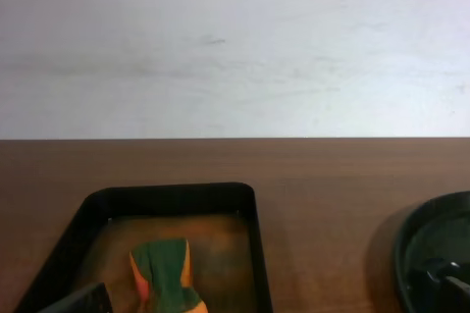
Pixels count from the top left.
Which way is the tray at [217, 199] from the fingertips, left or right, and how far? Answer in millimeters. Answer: left 69
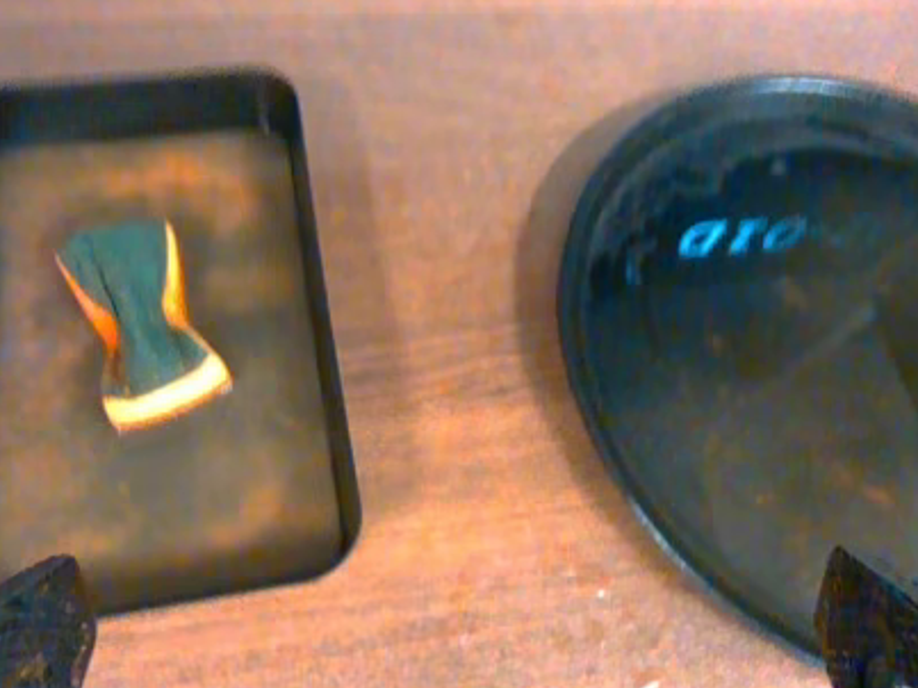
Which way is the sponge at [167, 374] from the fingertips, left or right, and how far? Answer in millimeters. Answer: left 126
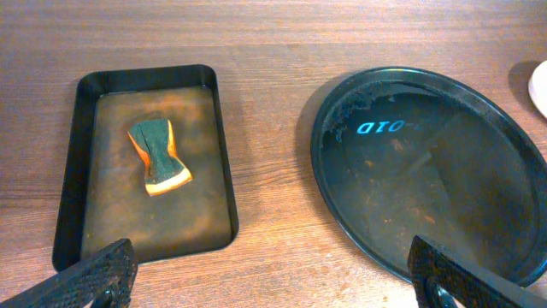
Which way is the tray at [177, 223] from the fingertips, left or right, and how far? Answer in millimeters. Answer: left 116
